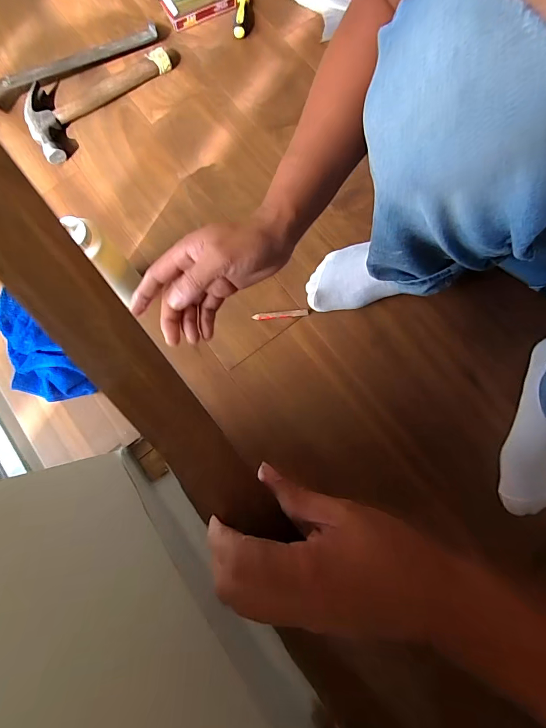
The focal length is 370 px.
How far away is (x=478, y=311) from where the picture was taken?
58.4 centimetres

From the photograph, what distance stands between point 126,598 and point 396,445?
493 millimetres

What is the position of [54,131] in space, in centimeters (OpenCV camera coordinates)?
(-38.1, -40.7, 58.0)

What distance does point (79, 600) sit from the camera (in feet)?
1.947

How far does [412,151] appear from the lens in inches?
7.54

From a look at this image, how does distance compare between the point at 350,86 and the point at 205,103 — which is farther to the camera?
the point at 205,103

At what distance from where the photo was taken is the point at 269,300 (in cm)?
58.4

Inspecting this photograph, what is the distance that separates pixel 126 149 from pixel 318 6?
456mm

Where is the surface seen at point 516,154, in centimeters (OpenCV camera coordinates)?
(10.8, -9.7, 16.9)

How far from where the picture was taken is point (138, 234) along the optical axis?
591 mm

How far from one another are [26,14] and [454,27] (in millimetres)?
924

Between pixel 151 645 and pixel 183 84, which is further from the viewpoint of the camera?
pixel 183 84

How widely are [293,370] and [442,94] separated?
446 mm

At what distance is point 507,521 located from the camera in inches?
21.55

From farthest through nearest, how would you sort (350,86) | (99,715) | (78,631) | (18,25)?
1. (18,25)
2. (78,631)
3. (99,715)
4. (350,86)

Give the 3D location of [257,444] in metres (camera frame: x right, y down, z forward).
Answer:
(-0.028, 0.115, 0.570)

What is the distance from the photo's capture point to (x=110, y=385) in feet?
0.615

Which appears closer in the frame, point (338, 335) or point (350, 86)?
point (350, 86)

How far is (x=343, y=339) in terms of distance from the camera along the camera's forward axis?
1.935 ft

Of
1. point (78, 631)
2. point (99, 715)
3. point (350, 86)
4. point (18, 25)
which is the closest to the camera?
point (350, 86)

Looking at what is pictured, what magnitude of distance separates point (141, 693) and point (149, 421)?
1.661 ft

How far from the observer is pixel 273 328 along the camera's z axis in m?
0.584

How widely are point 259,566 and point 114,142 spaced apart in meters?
0.694
